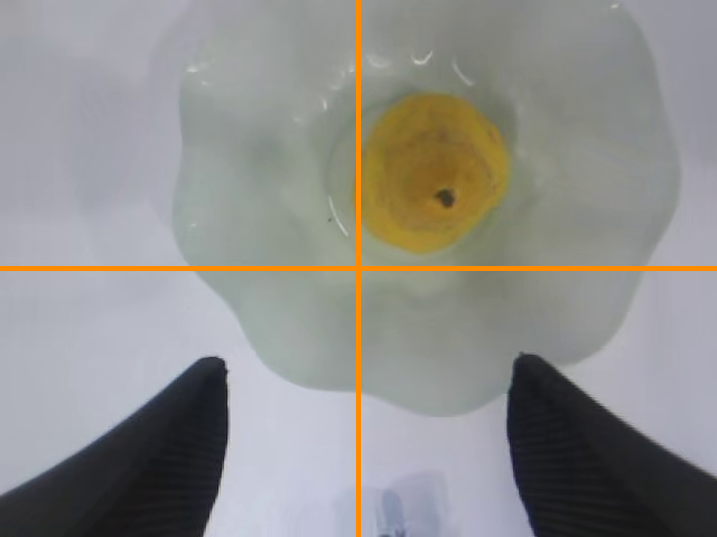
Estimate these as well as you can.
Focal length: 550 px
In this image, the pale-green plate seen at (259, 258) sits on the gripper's left.
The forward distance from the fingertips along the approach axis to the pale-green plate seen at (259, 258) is 16.9 cm.
